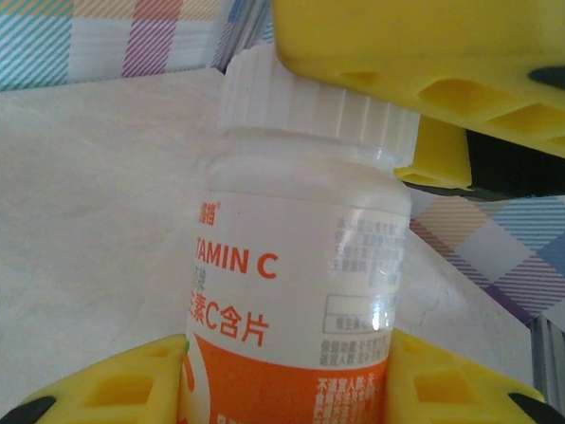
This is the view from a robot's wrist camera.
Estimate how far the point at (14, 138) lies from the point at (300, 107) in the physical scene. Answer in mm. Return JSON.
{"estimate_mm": 412}

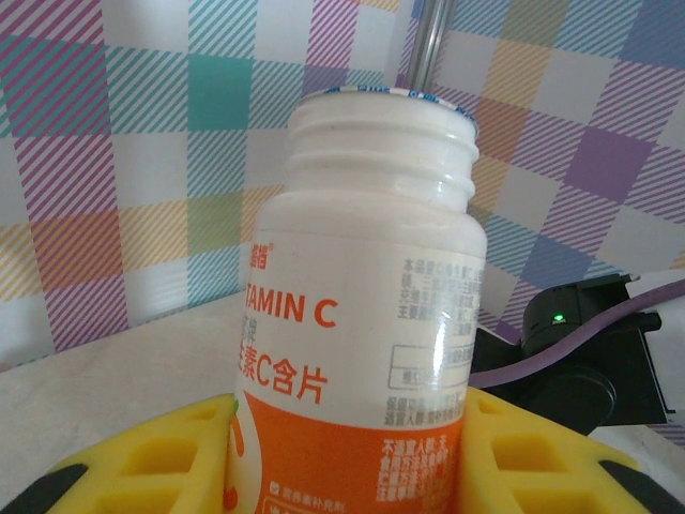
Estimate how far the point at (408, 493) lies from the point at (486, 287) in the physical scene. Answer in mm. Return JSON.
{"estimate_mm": 755}

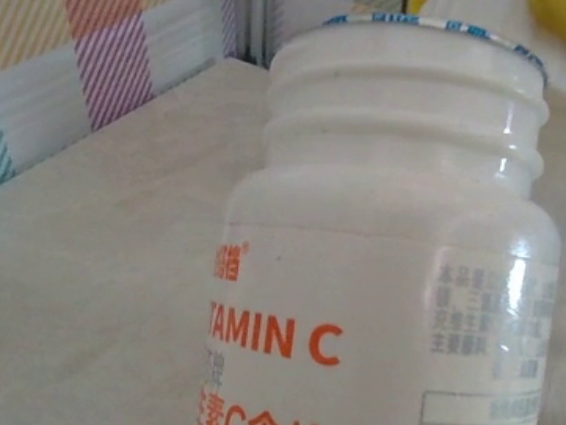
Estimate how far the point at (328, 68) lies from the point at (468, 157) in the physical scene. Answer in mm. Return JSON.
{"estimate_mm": 18}

